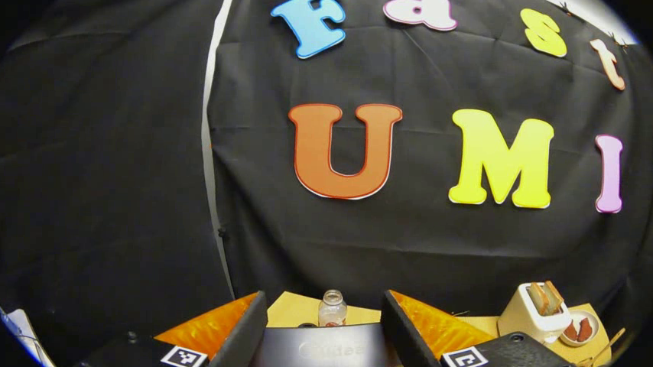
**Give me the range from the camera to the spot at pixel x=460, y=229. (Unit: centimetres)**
58.1 centimeters

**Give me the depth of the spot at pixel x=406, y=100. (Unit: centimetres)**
60.7 centimeters

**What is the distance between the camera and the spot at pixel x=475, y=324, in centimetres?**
45.3 centimeters

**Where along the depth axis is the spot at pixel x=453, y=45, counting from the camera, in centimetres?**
53.2 centimeters

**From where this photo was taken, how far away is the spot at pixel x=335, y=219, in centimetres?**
67.4 centimeters

